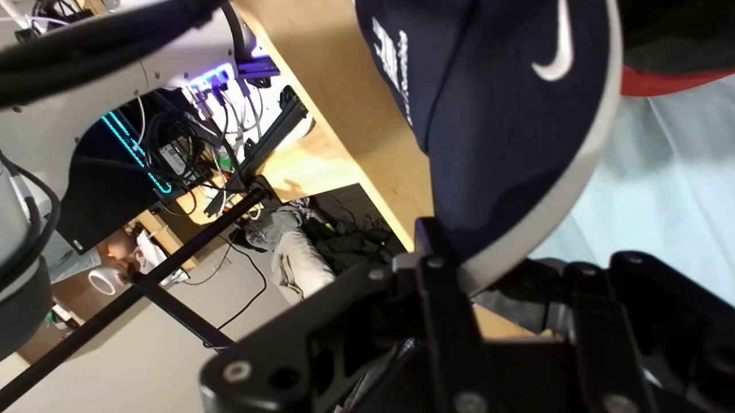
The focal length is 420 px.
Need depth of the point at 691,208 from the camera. 44.8 centimetres from the camera.
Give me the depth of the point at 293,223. Around 250.4 centimetres.
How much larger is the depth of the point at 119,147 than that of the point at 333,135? 42.5 centimetres farther.
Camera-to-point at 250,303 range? 257.8 centimetres from the camera.
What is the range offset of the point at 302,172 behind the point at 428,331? Around 74.2 centimetres deeper.
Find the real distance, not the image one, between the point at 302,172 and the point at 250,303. approx 195.9 centimetres
